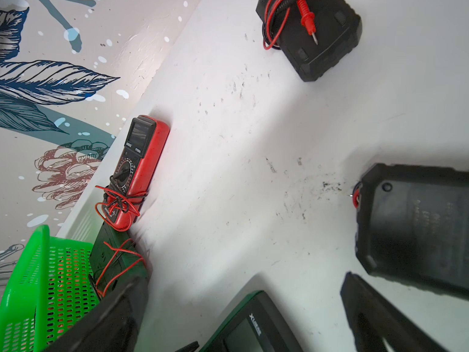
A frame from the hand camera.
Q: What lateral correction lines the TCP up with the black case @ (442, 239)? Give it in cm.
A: Right 10.4 centimetres.
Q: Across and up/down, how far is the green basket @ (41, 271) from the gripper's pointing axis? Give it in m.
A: Left 0.312 metres and down 0.187 metres.
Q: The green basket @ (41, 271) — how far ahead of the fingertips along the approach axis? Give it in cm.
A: 14.9 centimetres.
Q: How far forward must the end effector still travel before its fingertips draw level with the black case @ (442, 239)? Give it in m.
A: 0.019 metres.
